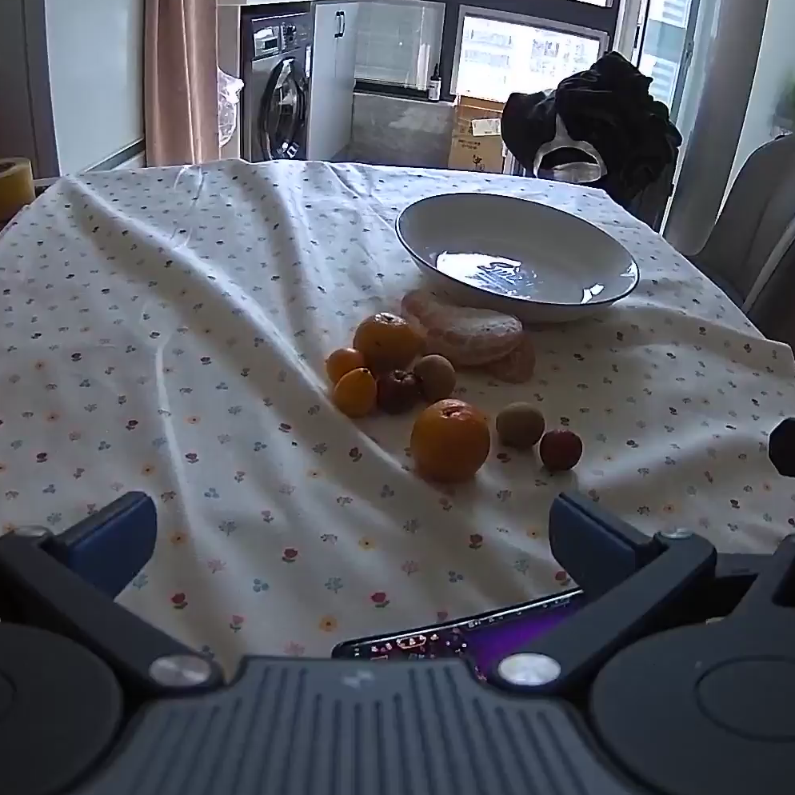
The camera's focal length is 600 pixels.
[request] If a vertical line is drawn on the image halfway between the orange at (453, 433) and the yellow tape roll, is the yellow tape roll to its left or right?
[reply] left
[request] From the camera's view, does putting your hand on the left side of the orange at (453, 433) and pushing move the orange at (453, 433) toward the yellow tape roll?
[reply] no
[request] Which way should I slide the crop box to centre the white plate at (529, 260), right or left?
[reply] right
